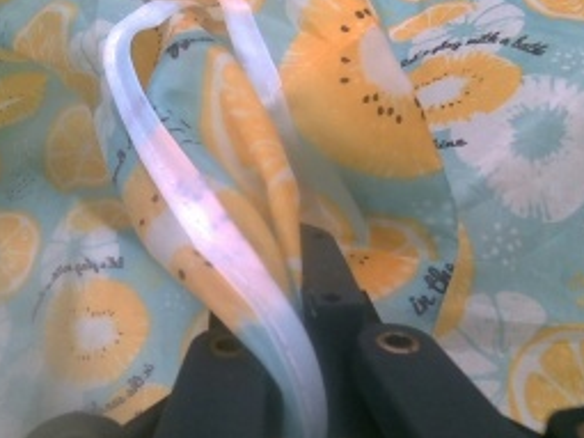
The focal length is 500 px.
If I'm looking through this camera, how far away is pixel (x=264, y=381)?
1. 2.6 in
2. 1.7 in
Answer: 1
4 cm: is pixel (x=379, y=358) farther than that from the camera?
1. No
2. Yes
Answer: 2
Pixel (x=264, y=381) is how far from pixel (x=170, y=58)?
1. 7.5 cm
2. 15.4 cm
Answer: 1
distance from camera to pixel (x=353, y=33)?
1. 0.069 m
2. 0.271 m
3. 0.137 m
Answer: 3
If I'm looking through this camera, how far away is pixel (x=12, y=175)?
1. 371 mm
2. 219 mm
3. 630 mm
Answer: 2
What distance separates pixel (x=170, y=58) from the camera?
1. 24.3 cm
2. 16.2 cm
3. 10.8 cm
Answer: 3
